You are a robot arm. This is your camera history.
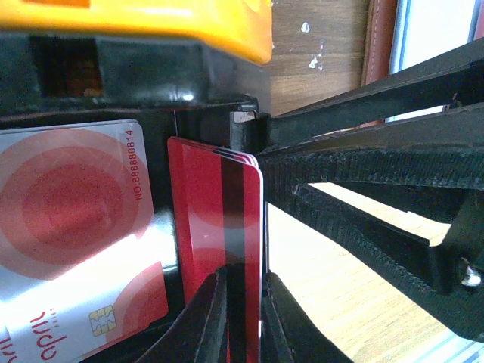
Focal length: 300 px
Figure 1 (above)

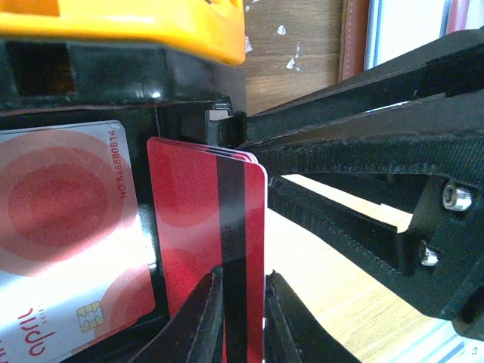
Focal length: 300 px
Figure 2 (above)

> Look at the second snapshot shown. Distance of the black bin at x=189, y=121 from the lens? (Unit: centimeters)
9.6
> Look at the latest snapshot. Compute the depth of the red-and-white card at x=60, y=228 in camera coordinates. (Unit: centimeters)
10.7
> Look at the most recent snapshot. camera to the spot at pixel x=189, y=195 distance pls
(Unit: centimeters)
10.3
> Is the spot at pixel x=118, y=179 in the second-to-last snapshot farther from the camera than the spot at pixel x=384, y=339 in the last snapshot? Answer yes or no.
no
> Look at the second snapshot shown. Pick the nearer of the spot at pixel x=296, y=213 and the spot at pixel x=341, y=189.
spot at pixel x=296, y=213
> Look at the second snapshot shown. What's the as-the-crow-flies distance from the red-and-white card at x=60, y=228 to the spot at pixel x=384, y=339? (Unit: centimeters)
26.1
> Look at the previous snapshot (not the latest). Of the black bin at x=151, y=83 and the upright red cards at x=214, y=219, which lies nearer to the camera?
black bin
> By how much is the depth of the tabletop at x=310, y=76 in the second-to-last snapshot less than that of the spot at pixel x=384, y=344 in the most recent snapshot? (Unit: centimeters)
10.8
